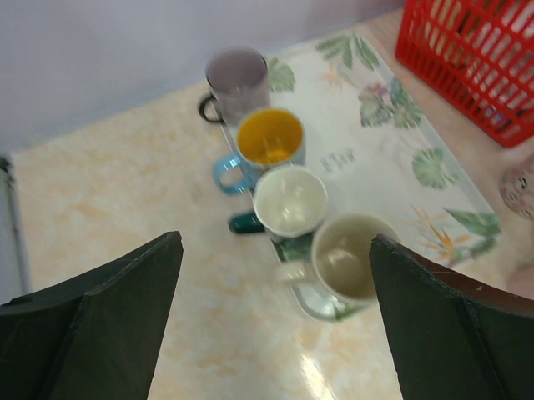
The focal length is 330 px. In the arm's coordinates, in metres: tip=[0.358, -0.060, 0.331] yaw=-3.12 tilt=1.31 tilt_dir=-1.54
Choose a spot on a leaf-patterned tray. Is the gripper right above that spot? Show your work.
Leaf-patterned tray: pixel (382, 162)
Spot straight below the gripper: (285, 314)
Offset right in the picture ≈ 0.154 m
Offset up in the picture ≈ 0.222 m
Picture right, in the arm's axes = (cos(yaw), sin(yaw)) = (cos(-3.12), sin(-3.12)) = (-1.000, -0.022)
Picture up, in the arm's axes = (-sin(yaw), cos(yaw)) = (0.022, -1.000)
Move = offset right × picture right + offset up × picture up = 0.154 × (-1.000, -0.022) + 0.222 × (0.022, -1.000) = (-0.149, -0.225) m
New position = tip + move = (0.358, -0.060) + (-0.149, -0.225) = (0.209, -0.285) m
Distance to move = √((-0.149)² + (-0.225)²) = 0.270 m
Lined up (within 0.02 m)? 0.270 ≥ 0.02, so no
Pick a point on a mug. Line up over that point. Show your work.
Mug: pixel (269, 142)
Spot straight below the gripper: (285, 314)
Offset right in the picture ≈ -0.016 m
Offset up in the picture ≈ 0.208 m
Picture right, in the arm's axes = (cos(yaw), sin(yaw)) = (cos(-3.12), sin(-3.12)) = (-1.000, -0.022)
Picture up, in the arm's axes = (-sin(yaw), cos(yaw)) = (0.022, -1.000)
Move = offset right × picture right + offset up × picture up = -0.016 × (-1.000, -0.022) + 0.208 × (0.022, -1.000) = (0.021, -0.208) m
New position = tip + move = (0.358, -0.060) + (0.021, -0.208) = (0.379, -0.268) m
Distance to move = √(0.021² + (-0.208)²) = 0.209 m
Lined up already (within 0.02 m)? 0.209 ≥ 0.02, so no
